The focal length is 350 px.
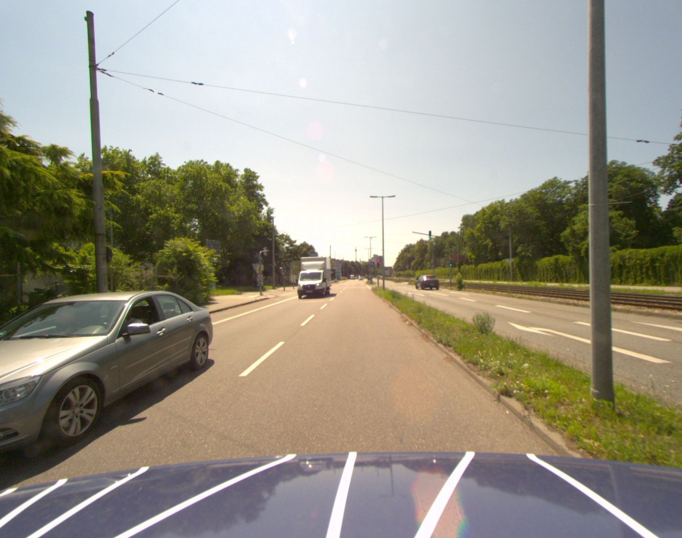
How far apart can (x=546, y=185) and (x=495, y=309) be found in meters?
42.1

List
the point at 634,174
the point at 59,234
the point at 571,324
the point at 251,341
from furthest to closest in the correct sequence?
1. the point at 634,174
2. the point at 59,234
3. the point at 571,324
4. the point at 251,341

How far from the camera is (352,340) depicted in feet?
28.9

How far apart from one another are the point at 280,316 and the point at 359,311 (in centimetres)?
354

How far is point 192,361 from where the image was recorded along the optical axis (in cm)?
589

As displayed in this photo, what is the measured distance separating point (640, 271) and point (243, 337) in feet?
103

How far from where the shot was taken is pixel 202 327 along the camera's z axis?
6.35 m

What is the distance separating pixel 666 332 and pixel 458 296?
15239 millimetres

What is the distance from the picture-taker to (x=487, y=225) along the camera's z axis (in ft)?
213

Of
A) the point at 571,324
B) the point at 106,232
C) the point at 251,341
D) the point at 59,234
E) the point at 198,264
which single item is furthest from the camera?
the point at 198,264

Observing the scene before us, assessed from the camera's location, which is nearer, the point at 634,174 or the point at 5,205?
the point at 5,205

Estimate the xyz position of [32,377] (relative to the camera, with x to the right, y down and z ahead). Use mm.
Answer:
(-2970, 1049, 3426)

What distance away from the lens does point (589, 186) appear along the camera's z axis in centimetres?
324

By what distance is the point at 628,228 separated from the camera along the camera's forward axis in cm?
3628

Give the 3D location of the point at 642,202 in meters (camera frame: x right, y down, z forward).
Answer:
(33.96, -7.49, 38.13)

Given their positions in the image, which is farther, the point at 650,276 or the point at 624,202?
the point at 624,202

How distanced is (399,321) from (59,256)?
12232 millimetres

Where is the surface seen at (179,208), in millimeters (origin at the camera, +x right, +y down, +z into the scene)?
(-21000, -7754, 46494)

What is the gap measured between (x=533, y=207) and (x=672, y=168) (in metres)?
19.8

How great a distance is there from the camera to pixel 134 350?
4476 millimetres

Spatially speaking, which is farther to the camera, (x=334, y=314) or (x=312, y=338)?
(x=334, y=314)

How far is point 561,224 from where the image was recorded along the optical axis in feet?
150

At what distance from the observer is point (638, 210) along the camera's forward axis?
37843 millimetres
